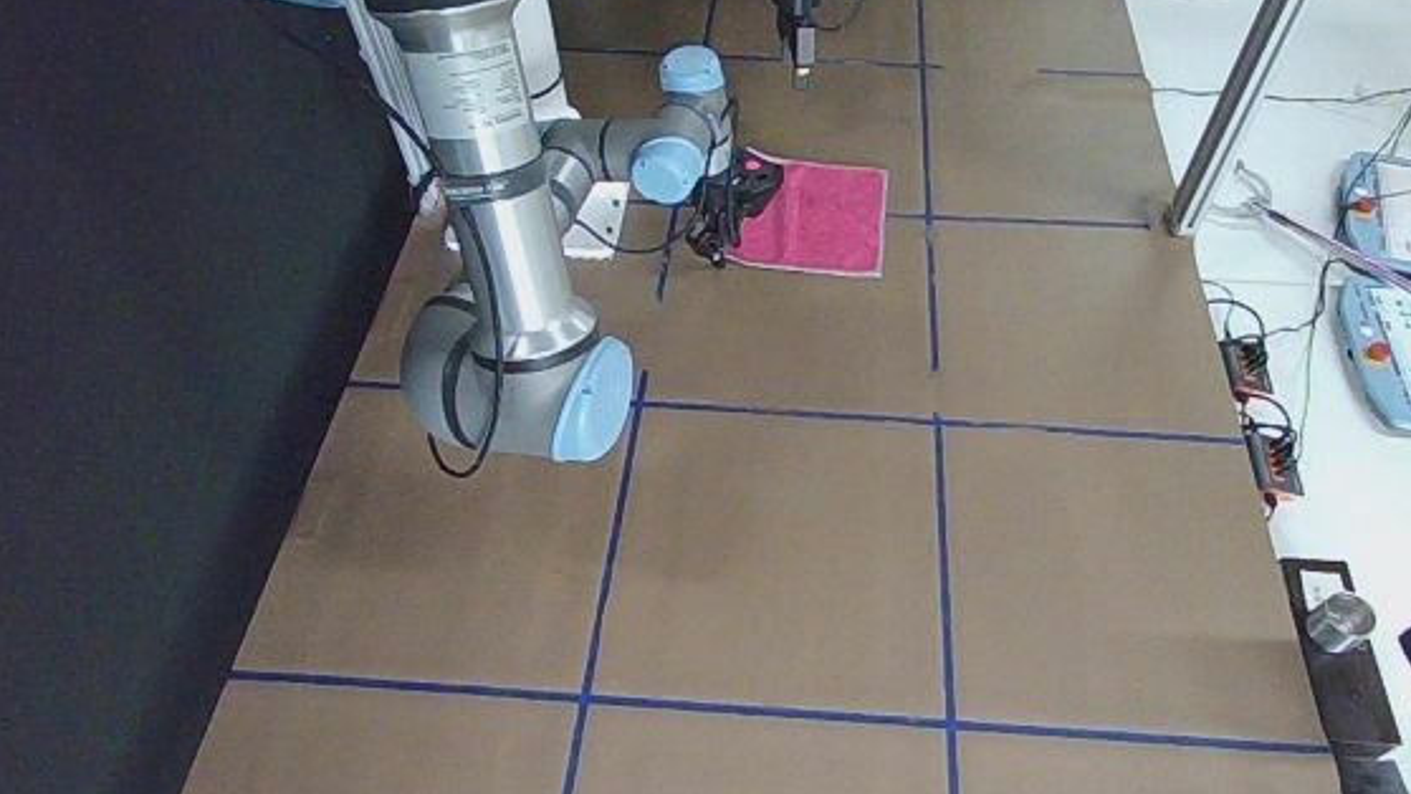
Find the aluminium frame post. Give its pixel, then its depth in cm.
(1263, 64), 119.1 cm
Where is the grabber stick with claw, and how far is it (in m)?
(1265, 208), 1.627 m
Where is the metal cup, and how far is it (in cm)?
(1338, 623), 108.5 cm
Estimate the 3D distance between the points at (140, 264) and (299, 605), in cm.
40.7
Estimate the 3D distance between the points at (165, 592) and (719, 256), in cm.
80.6
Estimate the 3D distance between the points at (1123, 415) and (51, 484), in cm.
120.6
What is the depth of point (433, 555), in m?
1.127
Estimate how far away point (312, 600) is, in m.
1.090
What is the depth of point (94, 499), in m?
0.921
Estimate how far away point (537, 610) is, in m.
1.084
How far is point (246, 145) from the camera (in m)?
1.127
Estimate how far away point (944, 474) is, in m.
1.193
